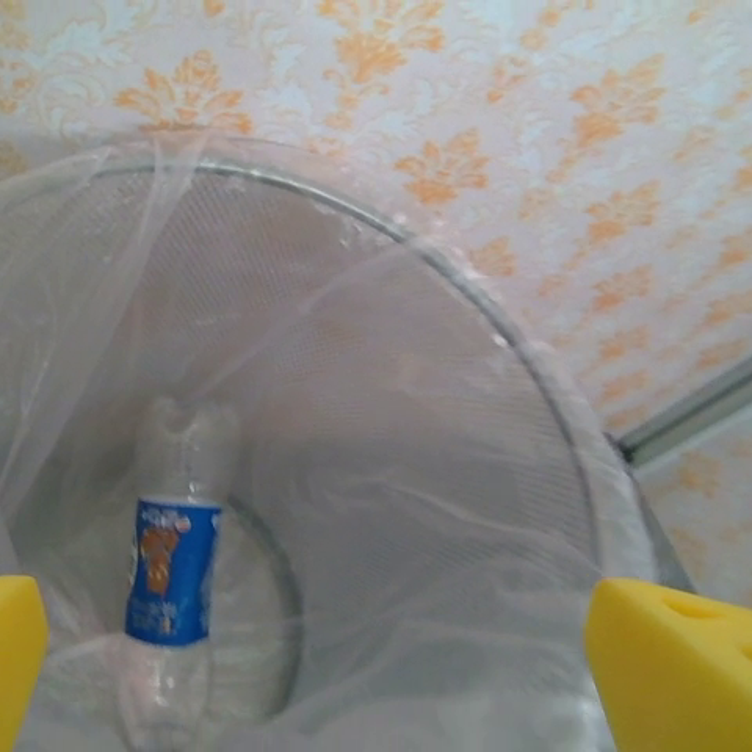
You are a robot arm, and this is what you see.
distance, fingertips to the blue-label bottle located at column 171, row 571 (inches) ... 10.5
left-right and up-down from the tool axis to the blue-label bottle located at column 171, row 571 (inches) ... 3.1 left, 6.8 down
